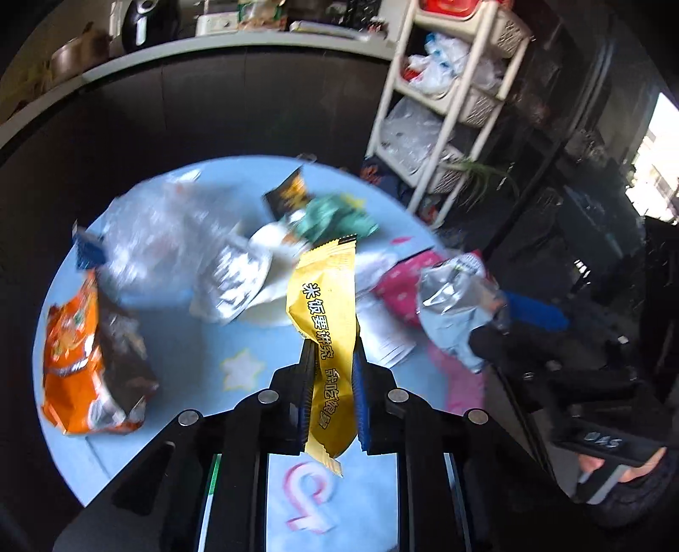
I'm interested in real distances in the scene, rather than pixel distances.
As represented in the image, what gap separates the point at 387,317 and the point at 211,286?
163 millimetres

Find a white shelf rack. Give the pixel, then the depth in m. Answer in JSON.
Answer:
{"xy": [446, 105], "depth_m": 0.562}

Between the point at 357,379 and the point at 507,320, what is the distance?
0.307 feet

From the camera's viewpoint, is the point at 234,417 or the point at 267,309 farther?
the point at 267,309

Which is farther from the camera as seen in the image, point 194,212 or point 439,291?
point 194,212

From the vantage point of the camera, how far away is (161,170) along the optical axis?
2.639 ft

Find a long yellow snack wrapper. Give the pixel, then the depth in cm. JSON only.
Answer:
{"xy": [324, 310], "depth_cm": 11.5}

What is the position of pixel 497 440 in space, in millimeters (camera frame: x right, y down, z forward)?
(46, 44, 52)

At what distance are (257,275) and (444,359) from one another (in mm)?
199

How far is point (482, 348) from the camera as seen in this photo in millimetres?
121

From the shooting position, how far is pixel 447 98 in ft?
1.789

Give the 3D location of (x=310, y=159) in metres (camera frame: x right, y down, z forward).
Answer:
(-0.082, -0.454, 0.857)

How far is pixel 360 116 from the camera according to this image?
1.004m

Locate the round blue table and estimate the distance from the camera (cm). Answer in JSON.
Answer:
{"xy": [178, 360], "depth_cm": 19.9}

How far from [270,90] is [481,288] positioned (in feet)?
3.335

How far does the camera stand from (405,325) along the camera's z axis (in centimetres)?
26.2

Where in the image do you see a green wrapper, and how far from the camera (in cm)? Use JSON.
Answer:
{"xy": [336, 217], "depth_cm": 26.2}

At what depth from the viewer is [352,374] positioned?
0.105 meters

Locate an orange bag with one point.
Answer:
(77, 360)

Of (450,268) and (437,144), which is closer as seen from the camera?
(450,268)

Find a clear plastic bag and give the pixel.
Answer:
(162, 237)

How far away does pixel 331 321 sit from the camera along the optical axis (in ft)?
0.377

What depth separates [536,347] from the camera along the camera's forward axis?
95 millimetres
